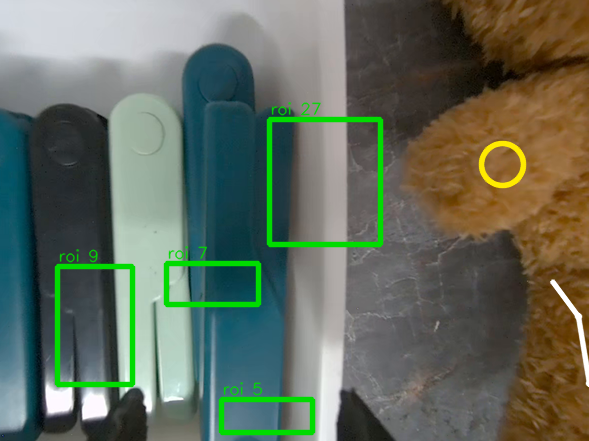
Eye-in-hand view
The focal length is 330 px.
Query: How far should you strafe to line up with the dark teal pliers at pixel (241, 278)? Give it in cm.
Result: 0.3 cm to the left.
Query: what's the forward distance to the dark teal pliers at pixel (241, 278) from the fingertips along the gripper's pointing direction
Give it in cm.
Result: 3.7 cm.
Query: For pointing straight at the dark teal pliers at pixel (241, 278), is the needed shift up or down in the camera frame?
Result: Up.
